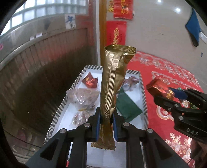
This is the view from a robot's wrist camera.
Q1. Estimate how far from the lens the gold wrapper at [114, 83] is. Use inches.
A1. 3.7 inches.

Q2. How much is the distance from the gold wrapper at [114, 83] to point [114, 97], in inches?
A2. 0.7 inches.

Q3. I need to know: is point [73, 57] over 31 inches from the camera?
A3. Nope.

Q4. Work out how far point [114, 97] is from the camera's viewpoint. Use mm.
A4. 97 millimetres.

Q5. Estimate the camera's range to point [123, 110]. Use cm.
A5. 18.9 centimetres.

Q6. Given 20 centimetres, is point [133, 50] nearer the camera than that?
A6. Yep.

